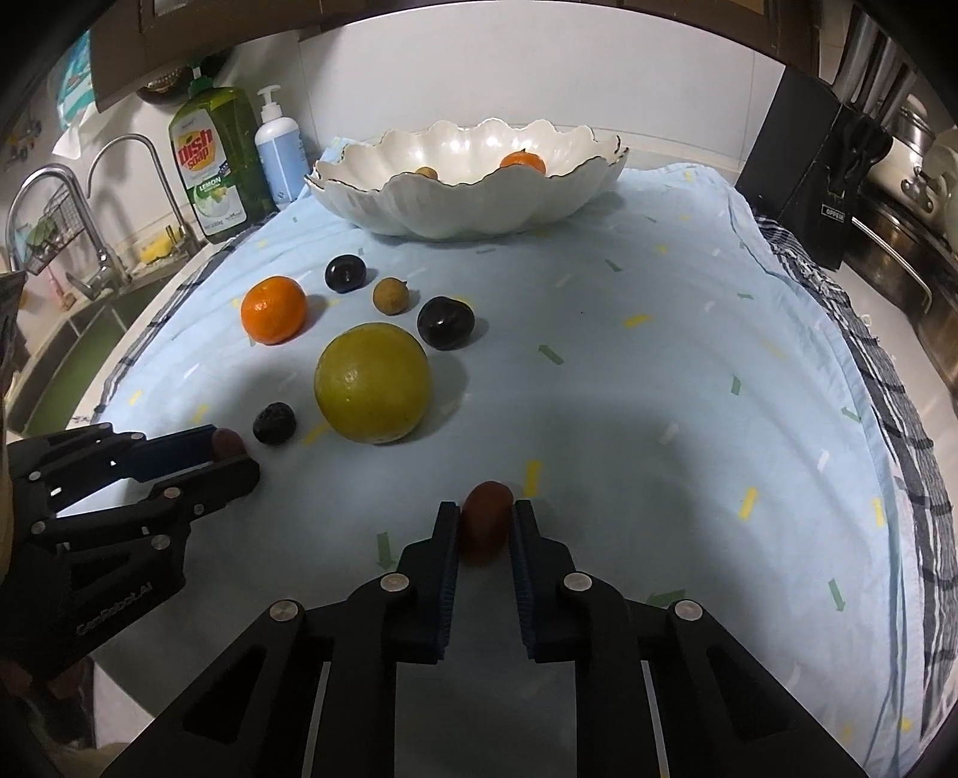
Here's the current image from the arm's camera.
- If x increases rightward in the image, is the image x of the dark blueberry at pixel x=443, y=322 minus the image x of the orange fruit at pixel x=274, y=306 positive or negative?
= positive
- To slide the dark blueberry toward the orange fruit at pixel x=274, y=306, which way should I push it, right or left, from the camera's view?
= left
